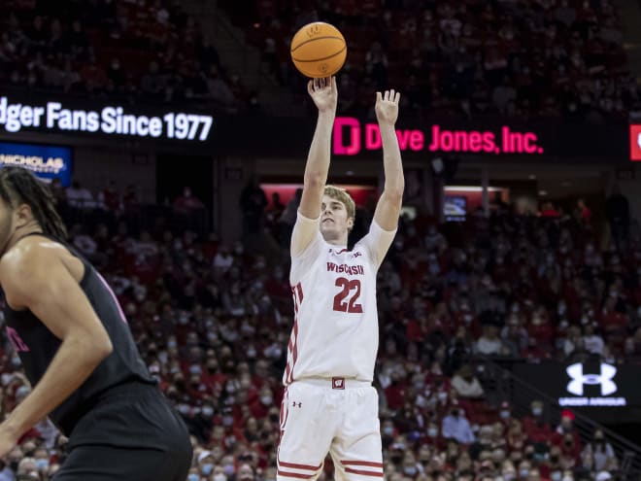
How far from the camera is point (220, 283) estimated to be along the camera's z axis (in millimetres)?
22609

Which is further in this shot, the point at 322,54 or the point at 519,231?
the point at 519,231

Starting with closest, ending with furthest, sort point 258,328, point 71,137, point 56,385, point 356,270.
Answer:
point 56,385
point 356,270
point 258,328
point 71,137

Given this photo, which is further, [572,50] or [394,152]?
[572,50]

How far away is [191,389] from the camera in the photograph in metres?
17.9

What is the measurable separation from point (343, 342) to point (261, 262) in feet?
57.4

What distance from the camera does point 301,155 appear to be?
26.1m

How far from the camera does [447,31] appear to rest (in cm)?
2866

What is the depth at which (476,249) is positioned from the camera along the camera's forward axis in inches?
1024

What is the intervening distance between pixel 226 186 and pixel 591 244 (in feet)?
30.9

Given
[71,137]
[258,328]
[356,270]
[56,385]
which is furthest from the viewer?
[71,137]

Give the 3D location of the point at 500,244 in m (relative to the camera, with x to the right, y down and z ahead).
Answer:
(4.35, 0.09, 26.44)

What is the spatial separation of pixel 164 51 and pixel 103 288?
2248cm

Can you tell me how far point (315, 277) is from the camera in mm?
6625

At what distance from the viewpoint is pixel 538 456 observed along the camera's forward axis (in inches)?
720

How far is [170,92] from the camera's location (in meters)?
24.1

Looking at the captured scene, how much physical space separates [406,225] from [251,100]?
188 inches

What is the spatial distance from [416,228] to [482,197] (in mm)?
4771

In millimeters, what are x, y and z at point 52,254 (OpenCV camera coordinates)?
(-898, 46, 3674)

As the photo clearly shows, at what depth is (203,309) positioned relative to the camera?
2139 cm

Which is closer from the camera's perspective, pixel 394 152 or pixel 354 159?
pixel 394 152

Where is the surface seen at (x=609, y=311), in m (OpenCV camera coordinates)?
(6.35, 1.56, 24.06)

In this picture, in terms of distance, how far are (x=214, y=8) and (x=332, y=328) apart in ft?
78.8
